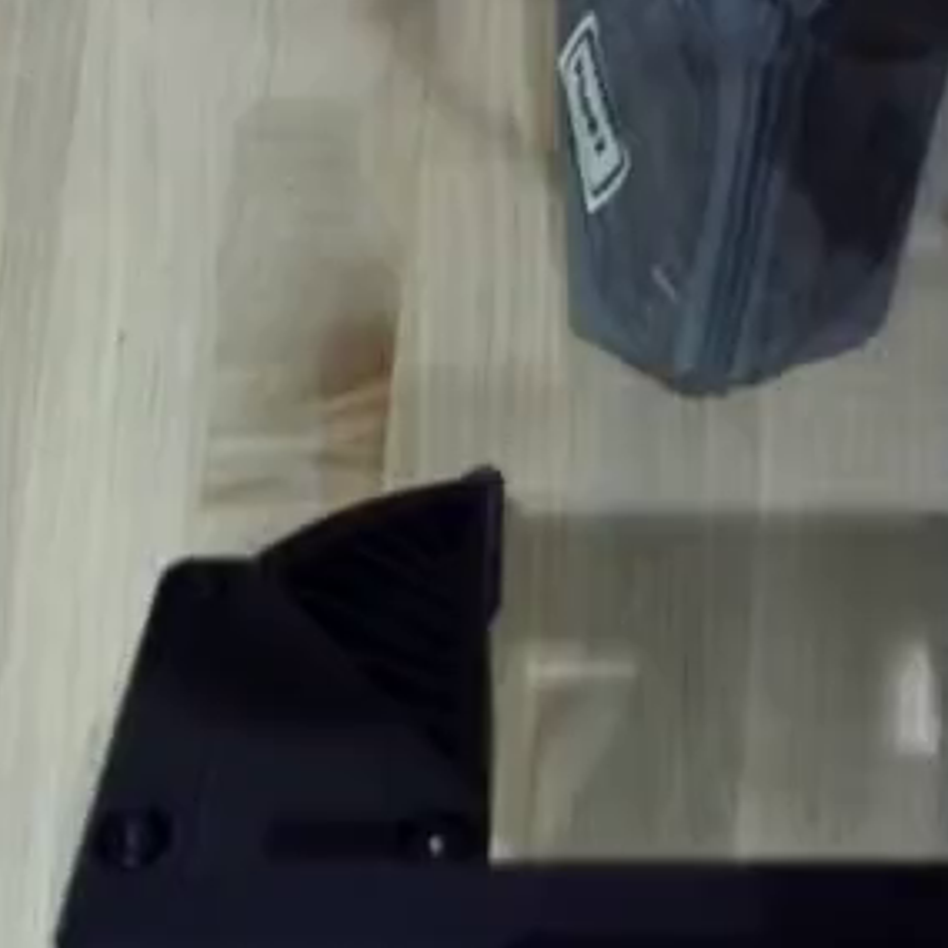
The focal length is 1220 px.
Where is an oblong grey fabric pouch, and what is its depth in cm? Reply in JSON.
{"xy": [749, 135], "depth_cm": 21.8}
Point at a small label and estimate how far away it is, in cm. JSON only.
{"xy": [592, 115], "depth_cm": 27.1}
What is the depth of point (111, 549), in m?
0.305
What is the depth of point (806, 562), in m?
0.291
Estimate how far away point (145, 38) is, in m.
0.323
